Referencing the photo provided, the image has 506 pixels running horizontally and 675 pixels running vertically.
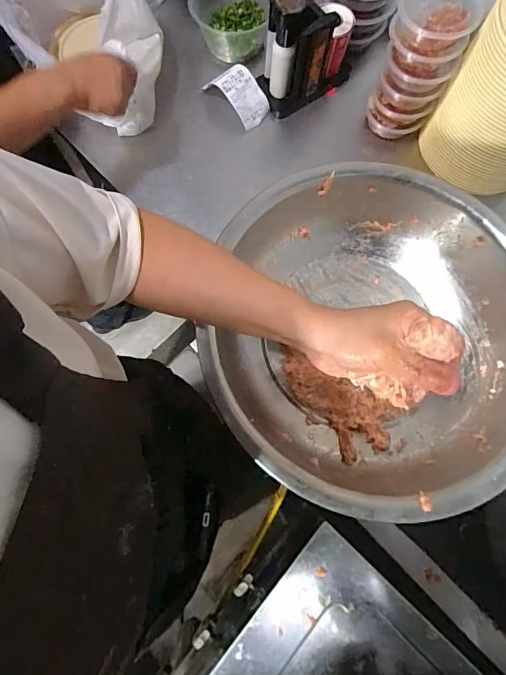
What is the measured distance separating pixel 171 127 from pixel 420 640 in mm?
754

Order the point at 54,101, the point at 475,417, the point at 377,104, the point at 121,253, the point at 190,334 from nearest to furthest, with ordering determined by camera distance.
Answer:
1. the point at 121,253
2. the point at 54,101
3. the point at 475,417
4. the point at 377,104
5. the point at 190,334

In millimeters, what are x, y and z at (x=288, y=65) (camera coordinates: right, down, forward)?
(51, -388, 561)

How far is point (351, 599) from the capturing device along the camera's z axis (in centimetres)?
61.4

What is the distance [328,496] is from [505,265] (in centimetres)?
32.9

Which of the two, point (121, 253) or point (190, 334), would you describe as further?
point (190, 334)

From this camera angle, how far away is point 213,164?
0.613 meters

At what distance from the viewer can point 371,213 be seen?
0.539 m

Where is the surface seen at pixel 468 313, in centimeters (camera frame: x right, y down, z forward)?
(27.1, -3.8, 56.7)

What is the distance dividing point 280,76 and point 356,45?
0.493 ft

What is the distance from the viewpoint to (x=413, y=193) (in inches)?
20.19

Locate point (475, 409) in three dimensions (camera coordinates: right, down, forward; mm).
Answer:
(248, 73, 523)

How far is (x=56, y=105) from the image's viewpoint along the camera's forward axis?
0.432 meters

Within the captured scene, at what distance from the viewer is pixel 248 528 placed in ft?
3.960

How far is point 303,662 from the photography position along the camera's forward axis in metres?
0.606

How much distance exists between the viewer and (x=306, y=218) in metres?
0.535

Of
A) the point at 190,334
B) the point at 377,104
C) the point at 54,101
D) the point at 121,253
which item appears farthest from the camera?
the point at 190,334

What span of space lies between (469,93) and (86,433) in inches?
22.41

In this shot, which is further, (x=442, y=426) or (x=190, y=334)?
(x=190, y=334)

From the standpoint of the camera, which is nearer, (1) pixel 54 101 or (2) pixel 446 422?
(1) pixel 54 101

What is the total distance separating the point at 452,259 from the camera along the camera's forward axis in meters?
0.556

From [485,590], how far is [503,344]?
537mm

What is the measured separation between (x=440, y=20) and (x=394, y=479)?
504 mm
